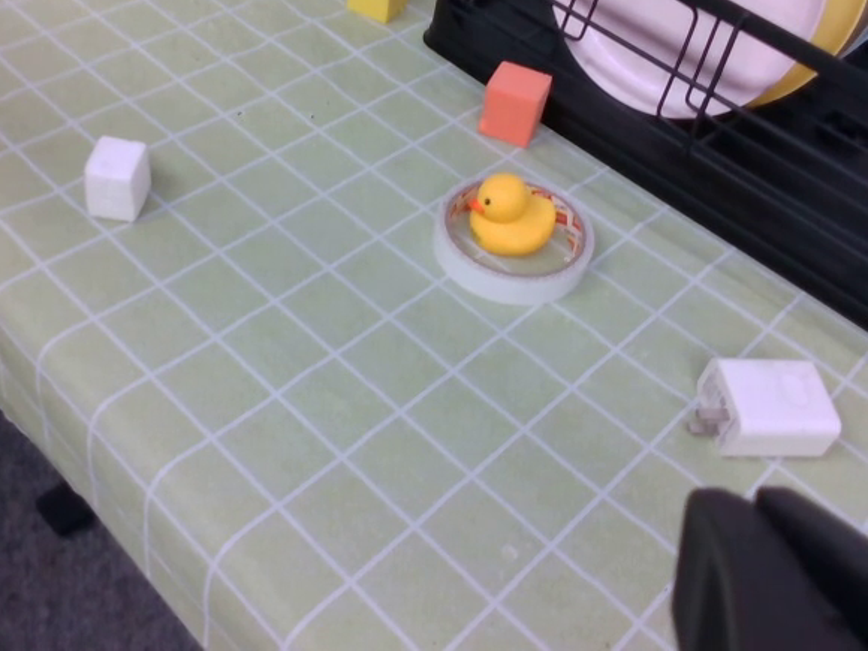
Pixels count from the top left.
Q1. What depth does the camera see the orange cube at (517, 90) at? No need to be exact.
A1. About 56 centimeters.

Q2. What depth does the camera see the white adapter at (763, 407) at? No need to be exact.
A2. About 44 centimeters.

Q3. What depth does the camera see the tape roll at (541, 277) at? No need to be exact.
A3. About 49 centimeters.

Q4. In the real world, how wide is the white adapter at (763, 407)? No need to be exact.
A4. Probably around 5 centimeters.

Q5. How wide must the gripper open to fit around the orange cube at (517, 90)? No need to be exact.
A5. It's about 4 centimeters across.

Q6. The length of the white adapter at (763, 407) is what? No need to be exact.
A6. Probably 7 centimeters.

